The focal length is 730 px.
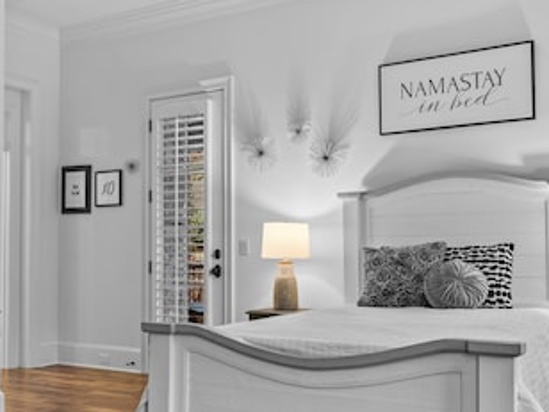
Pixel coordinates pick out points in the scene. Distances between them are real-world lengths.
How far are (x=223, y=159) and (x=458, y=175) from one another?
186 cm

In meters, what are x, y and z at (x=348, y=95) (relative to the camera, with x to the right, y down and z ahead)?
(0.51, -0.75, 4.99)

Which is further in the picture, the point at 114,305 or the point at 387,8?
the point at 114,305

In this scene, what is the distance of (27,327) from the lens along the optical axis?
6.03 m

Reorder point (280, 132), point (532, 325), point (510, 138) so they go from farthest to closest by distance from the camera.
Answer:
1. point (280, 132)
2. point (510, 138)
3. point (532, 325)

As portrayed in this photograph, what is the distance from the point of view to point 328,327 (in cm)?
301

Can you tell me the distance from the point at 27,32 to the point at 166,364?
4.21 metres

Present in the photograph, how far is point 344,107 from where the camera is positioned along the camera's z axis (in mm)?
5004

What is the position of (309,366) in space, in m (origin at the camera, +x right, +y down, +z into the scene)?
(0.12, 0.56, 2.52)

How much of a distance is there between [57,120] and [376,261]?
136 inches

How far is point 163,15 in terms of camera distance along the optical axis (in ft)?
19.3

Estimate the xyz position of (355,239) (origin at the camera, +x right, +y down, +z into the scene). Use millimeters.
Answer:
(539, 225, 4782)

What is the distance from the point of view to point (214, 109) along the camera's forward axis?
18.3 feet

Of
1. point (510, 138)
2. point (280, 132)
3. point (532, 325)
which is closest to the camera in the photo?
point (532, 325)

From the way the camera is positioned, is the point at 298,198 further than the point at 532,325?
Yes

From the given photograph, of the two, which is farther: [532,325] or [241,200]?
[241,200]

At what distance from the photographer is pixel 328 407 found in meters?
2.50

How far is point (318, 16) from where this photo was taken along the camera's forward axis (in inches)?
204

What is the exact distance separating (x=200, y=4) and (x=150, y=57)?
2.09ft

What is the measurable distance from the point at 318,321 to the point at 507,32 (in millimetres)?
2358

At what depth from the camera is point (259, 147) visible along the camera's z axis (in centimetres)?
535

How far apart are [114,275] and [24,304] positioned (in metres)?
0.78

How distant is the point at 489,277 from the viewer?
13.1 ft
